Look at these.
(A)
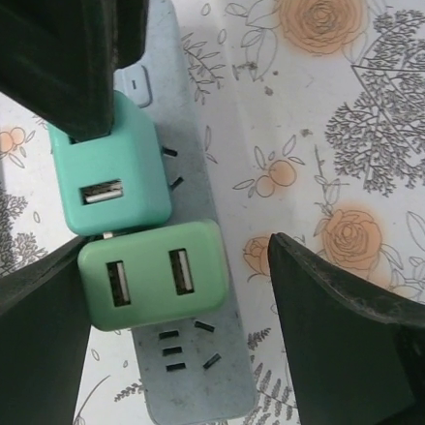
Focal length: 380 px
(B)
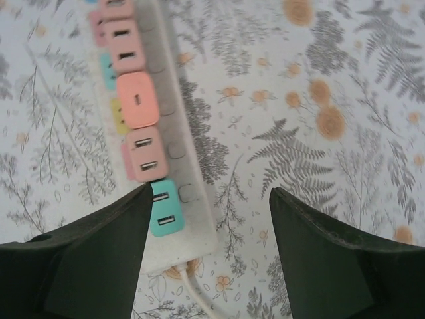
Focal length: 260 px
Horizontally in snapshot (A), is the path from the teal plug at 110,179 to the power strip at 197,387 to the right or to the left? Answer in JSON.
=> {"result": "right"}
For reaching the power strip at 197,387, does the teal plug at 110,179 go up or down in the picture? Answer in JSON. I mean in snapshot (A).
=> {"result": "down"}
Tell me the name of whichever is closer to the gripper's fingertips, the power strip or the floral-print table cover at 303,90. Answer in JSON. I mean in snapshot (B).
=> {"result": "power strip"}
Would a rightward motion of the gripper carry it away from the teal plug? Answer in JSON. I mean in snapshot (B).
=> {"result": true}
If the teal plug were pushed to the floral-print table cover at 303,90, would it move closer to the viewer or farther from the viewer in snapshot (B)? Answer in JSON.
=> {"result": "farther"}
